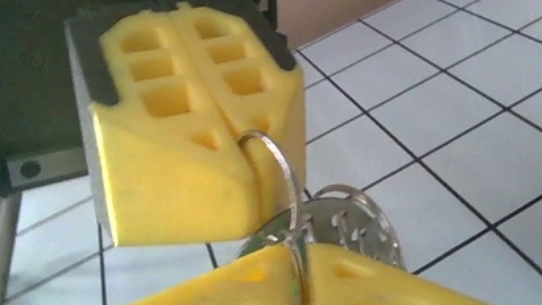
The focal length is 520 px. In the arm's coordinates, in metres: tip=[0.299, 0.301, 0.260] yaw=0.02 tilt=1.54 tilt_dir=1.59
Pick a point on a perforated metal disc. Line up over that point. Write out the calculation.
Perforated metal disc: at (342, 222)
Where the gripper would land: below the picture
Gap right in the picture: about 0.007 m
Gap up in the picture: about 0.018 m
Picture right, in the arm's axes = (cos(yaw), sin(yaw)) = (cos(0.02), sin(0.02)) = (1.000, 0.020)
Picture up, in the arm's axes = (-sin(yaw), cos(yaw)) = (-0.020, 1.000)
Move = gap right * picture right + gap up * picture up = 0.007 * (1.000, 0.020) + 0.018 * (-0.020, 1.000) = (0.007, 0.018) m
Goal = tip + move = (0.299, 0.301) + (0.007, 0.018) = (0.306, 0.319) m
Distance to move = sqrt(0.007^2 + 0.018^2) = 0.019 m
Lined up before the move (within 0.02 m)? 0.019 < 0.02, so yes
